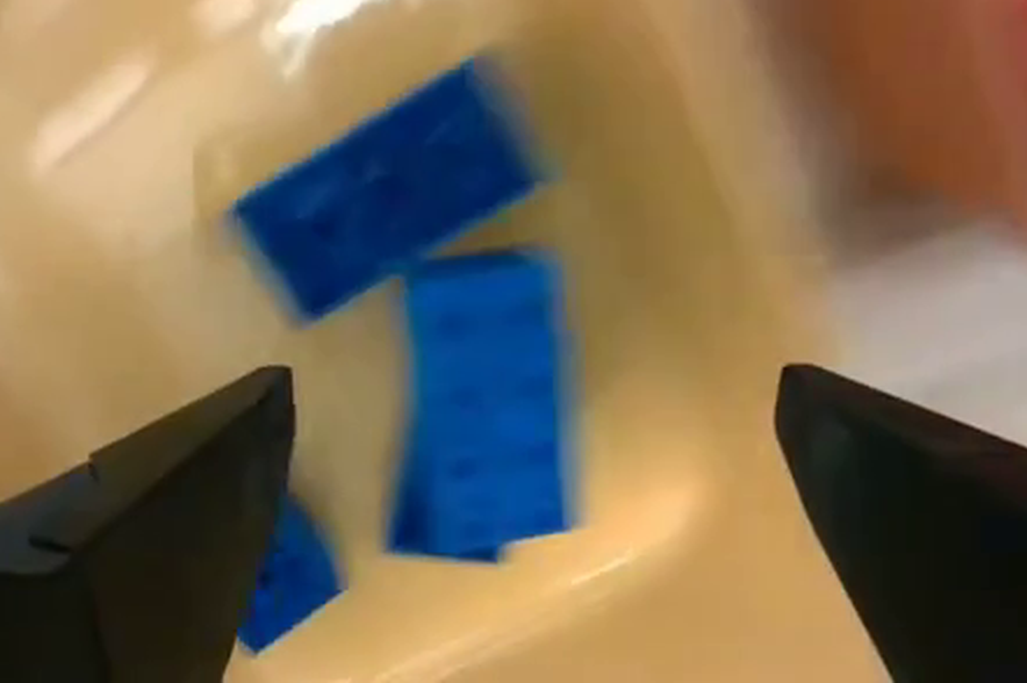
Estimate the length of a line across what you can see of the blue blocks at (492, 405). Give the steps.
Physical size ≈ 3.5 cm
Edges: (407, 405), (568, 405)
Size in the image = 568 - 407 = 161 px
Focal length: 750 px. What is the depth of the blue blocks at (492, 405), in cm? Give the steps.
Depth = focal length · physical size / size in the image = 750 · 3.5 / 161 = 16.3 cm
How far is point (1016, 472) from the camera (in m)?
0.072
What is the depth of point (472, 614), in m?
0.226
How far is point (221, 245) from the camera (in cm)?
18.2
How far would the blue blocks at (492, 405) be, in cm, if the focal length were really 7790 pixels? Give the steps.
Depth = focal length · physical size / size in the image = 7790 · 3.5 / 161 = 169.3 cm
